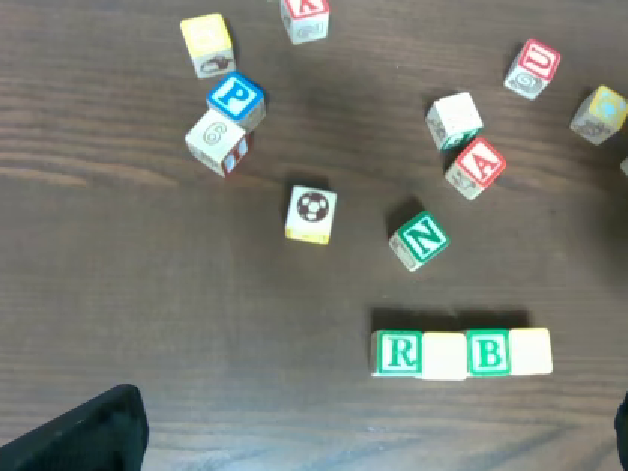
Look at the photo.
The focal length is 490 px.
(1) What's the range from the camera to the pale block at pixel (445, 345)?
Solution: The depth is 32.2 cm.
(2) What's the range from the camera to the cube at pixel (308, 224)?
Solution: The depth is 32.6 cm.
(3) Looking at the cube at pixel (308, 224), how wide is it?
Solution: The cube at pixel (308, 224): about 2.9 cm.
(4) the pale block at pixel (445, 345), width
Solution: Probably around 3.1 cm.
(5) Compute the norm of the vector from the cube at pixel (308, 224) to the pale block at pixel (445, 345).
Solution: Just about 12.0 cm.
